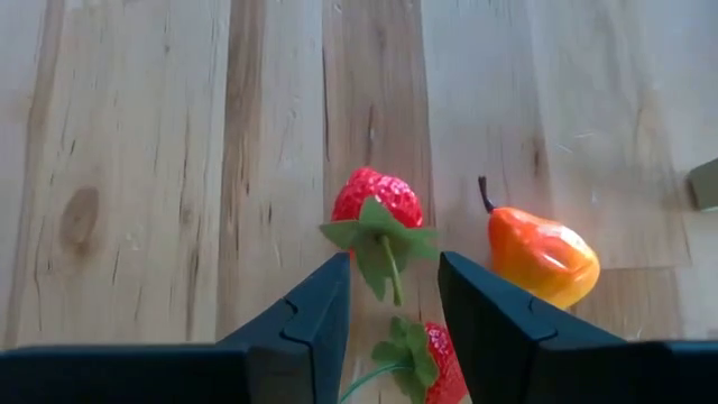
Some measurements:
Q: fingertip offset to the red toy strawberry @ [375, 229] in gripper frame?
8 millimetres left, 10 millimetres up and 3 millimetres forward.
